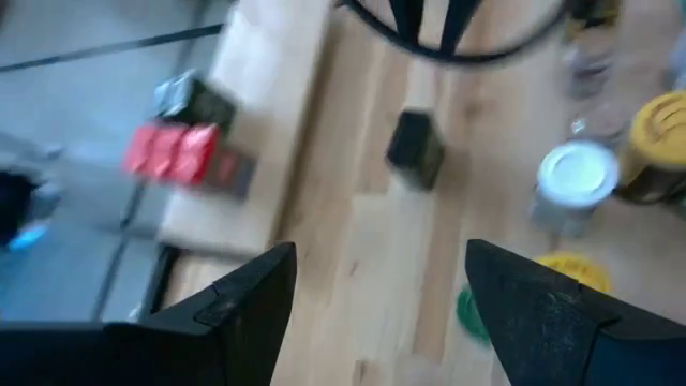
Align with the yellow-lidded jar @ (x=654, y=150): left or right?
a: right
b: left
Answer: a
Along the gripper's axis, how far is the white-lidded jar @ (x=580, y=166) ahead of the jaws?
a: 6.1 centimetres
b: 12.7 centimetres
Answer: b
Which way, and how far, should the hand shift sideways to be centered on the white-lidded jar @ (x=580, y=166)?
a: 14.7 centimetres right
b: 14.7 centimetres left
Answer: a
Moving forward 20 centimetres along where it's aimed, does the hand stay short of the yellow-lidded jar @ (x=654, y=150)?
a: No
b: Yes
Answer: a
